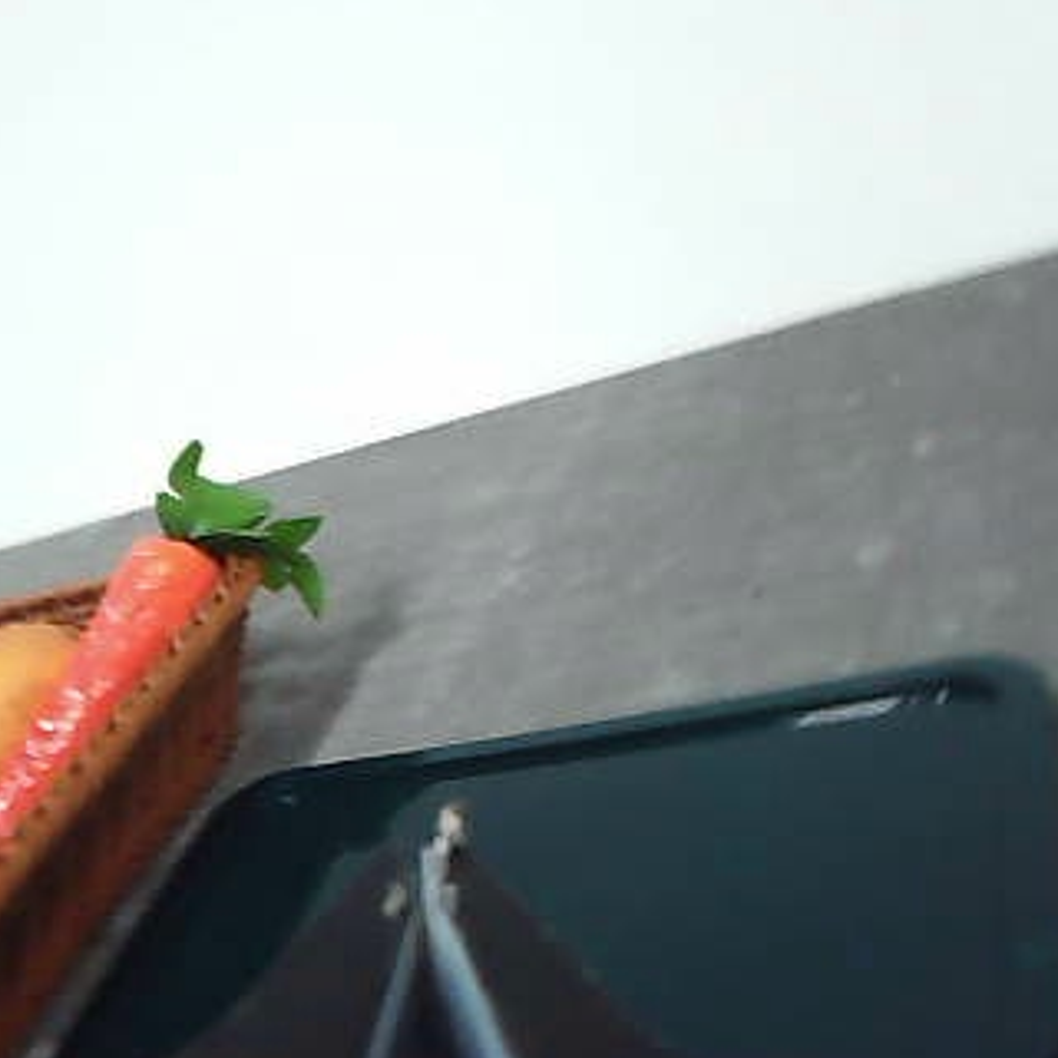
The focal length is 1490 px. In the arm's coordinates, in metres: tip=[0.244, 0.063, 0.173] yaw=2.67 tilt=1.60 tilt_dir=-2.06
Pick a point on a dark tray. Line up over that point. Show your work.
Dark tray: at (831, 864)
Going straight down, the gripper lands: below the image
Gap right in the image ≈ 0.055 m
Gap up in the image ≈ 0.200 m
Image right, in the arm's axes = (cos(yaw), sin(yaw)) = (cos(2.67), sin(2.67)) = (-0.891, 0.454)
Image up, in the arm's axes = (-sin(yaw), cos(yaw)) = (-0.454, -0.891)
Move = gap right * image right + gap up * image up = 0.055 * (-0.891, 0.454) + 0.200 * (-0.454, -0.891) = (-0.140, -0.153) m
Target = tip + move = (0.244, 0.063) + (-0.140, -0.153) = (0.104, -0.090) m
Length of the move = sqrt((-0.140)^2 + (-0.153)^2) = 0.207 m
Lined up to begin with (within 0.02 m)? 0.207 >= 0.02, so no
